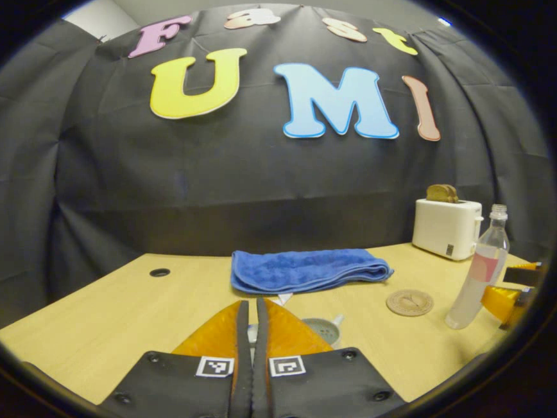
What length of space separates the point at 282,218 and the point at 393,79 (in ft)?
2.376

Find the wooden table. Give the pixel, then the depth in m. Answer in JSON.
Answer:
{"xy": [109, 320], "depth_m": 0.213}

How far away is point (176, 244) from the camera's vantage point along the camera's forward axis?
59.5cm

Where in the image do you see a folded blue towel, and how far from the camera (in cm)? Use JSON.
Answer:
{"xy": [308, 270], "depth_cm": 43.4}

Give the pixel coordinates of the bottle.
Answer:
(479, 269)

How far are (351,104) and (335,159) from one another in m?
0.223

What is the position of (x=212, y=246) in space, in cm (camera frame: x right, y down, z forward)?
(-20.1, 13.2, 60.1)

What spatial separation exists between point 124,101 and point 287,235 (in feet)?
2.552

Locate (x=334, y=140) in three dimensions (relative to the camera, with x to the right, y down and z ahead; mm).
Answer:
(171, -226, 565)

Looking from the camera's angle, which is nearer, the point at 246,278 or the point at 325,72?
the point at 246,278

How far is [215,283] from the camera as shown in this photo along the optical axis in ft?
1.415

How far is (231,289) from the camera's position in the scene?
0.407m

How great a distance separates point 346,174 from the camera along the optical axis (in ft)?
1.897

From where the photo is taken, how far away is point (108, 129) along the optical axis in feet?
1.557

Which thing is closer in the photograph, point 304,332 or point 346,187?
point 304,332

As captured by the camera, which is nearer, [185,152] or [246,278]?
[246,278]

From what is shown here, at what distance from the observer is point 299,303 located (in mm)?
349

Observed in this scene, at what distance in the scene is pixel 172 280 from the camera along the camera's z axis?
0.427 metres

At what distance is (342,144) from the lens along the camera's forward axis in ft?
1.860

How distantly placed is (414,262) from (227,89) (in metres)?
0.775
